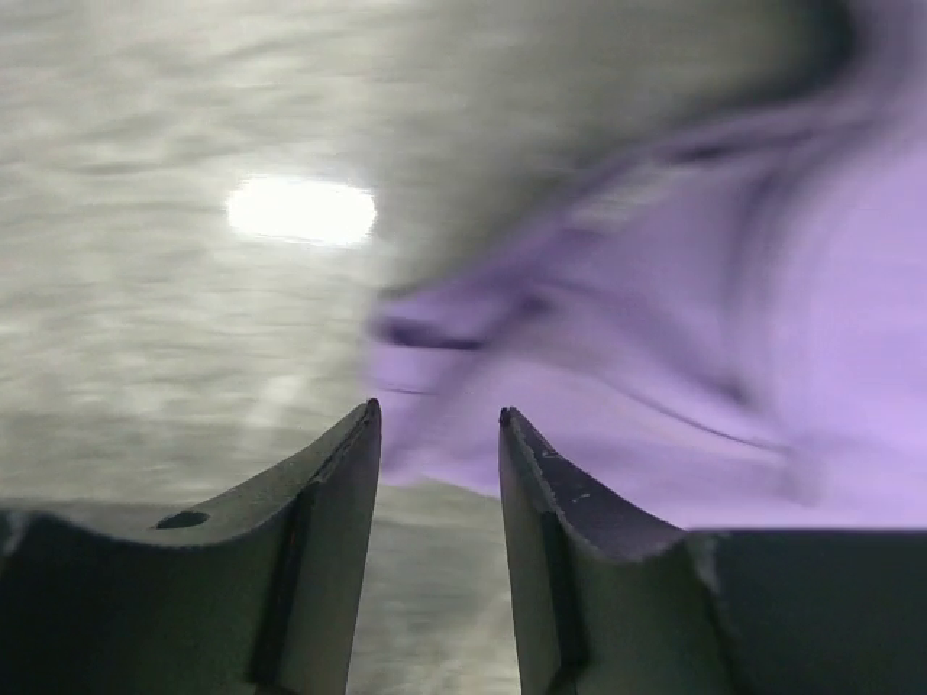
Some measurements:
lens-to-lavender cloth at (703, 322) distance: 18.6 centimeters
the lavender cloth horizontal offset from tool tip: Right 8.5 centimeters
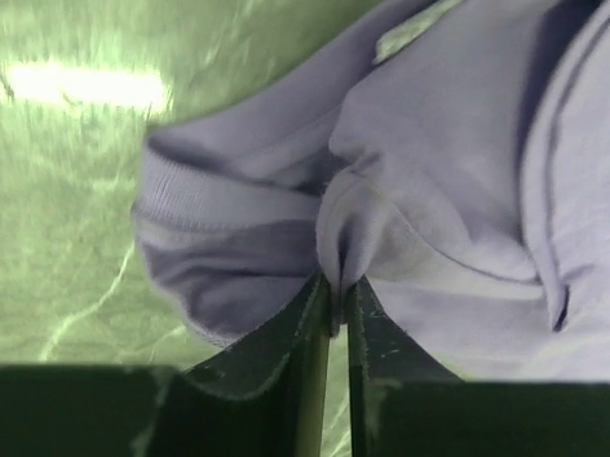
lens-to-lavender cloth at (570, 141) distance: 16.3 centimeters
the lavender cloth horizontal offset from tool tip: Right 7.3 centimeters
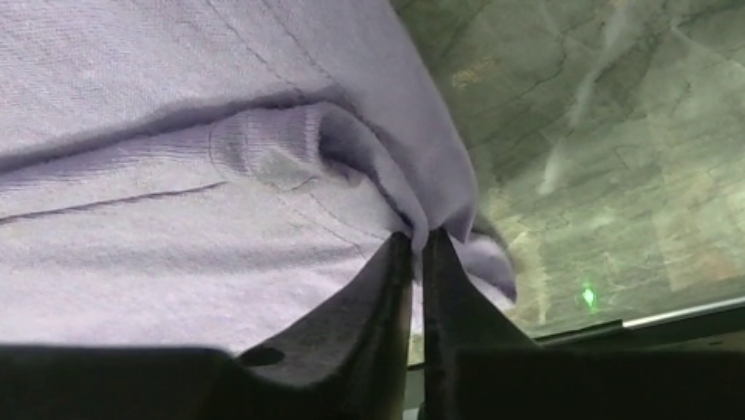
lens-to-lavender cloth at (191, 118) distance: 9.6 centimeters
the lavender cloth horizontal offset from tool tip: Left 3.4 centimeters
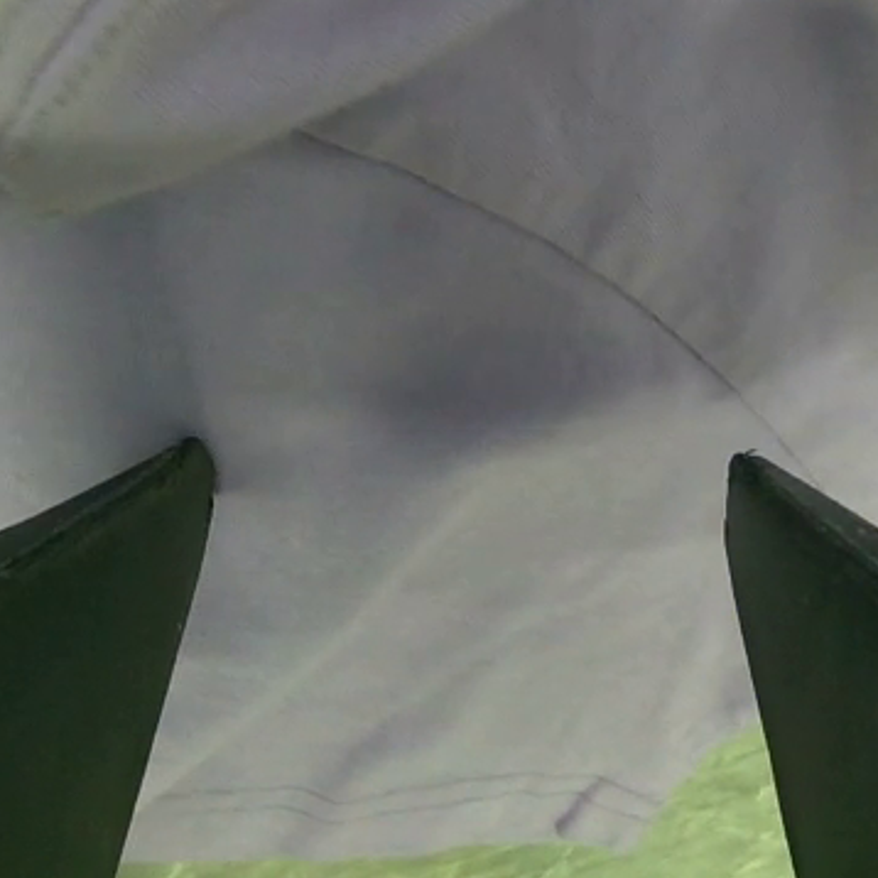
lens-to-cloth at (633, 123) distance: 13.8 centimeters
the cloth horizontal offset from tool tip: Right 2.4 centimeters
